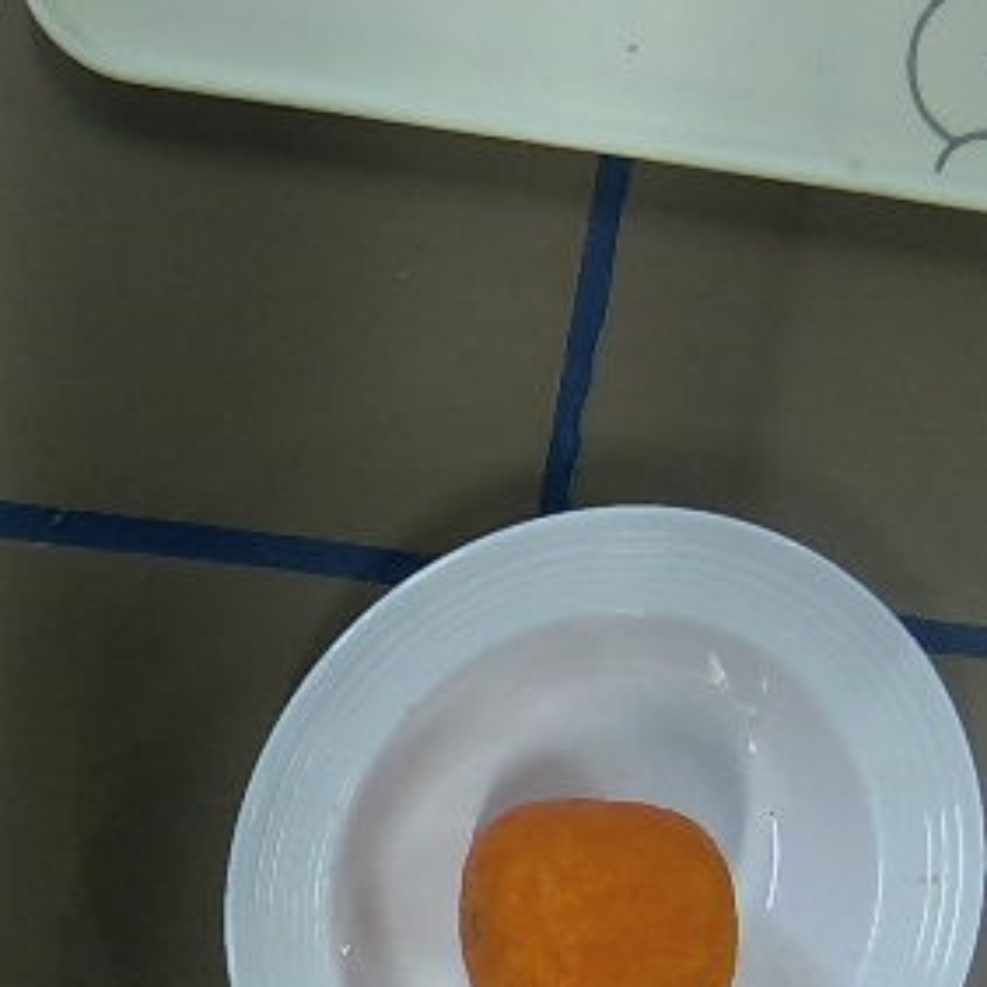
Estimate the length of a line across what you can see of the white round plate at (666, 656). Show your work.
Actual span ≈ 22.3 cm
Edges: (229, 889), (981, 889)
Span in the image = 981 − 229 = 752 px
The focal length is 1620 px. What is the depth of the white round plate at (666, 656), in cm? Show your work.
Depth = focal length × actual span ÷ span in the image = 1620 × 22.3 ÷ 752 = 48.0 cm
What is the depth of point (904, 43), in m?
0.457
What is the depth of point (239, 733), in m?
0.465
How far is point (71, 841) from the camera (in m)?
0.463
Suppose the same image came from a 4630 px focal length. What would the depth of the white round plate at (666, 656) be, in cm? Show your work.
Depth = focal length × actual span ÷ span in the image = 4630 × 22.3 ÷ 752 = 137.3 cm
